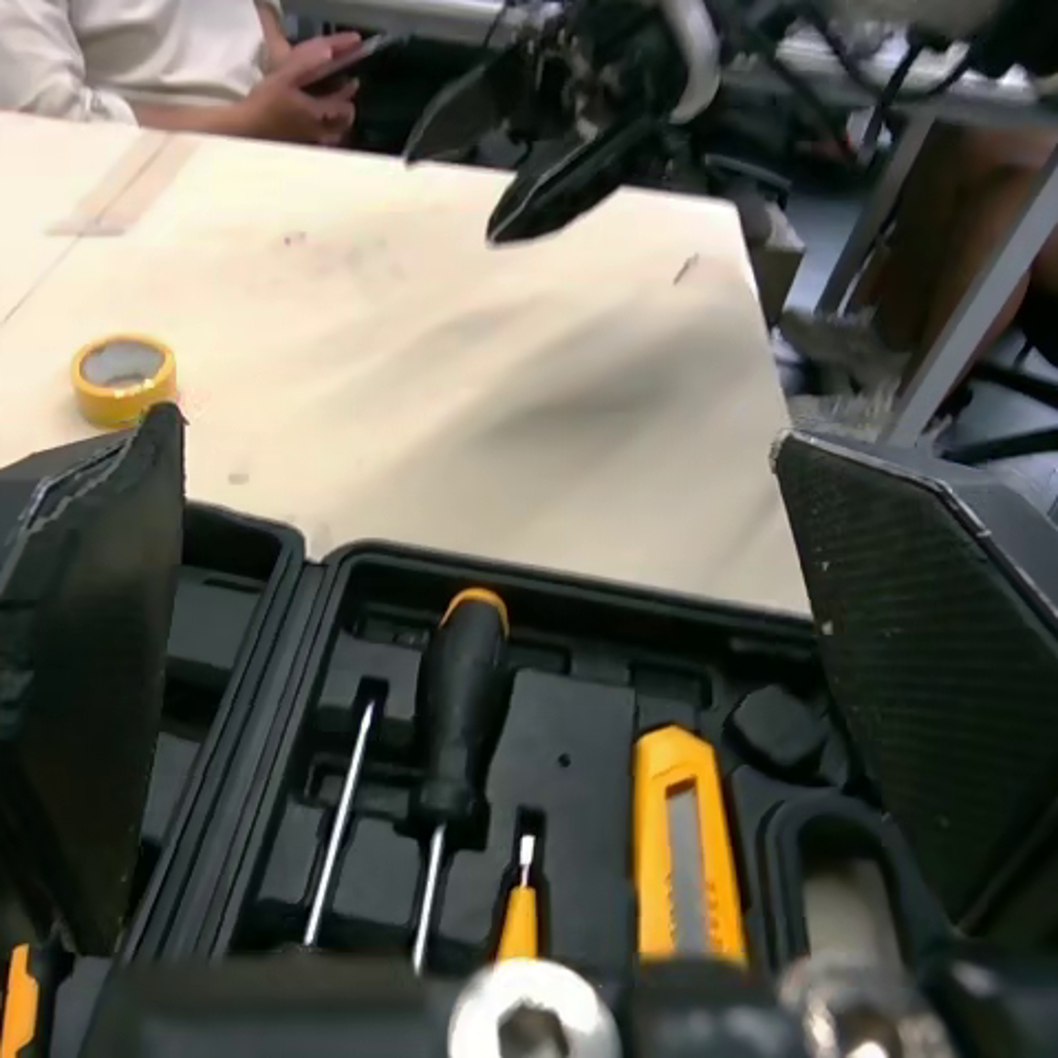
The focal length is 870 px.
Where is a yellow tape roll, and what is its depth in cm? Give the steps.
Pixel: (126, 373)
Edges: (73, 381), (175, 381)
Size in the image = 175 - 73 = 102 px
True size ≈ 4.4 cm
Depth = focal length × true size / size in the image = 870 × 4.4 / 102 = 37.5 cm
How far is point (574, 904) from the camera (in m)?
0.23
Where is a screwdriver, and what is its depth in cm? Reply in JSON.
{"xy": [459, 673], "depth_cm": 27.4}
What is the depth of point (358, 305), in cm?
49.2
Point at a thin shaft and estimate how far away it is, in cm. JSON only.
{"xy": [366, 721], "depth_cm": 26.5}
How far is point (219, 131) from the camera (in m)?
0.85
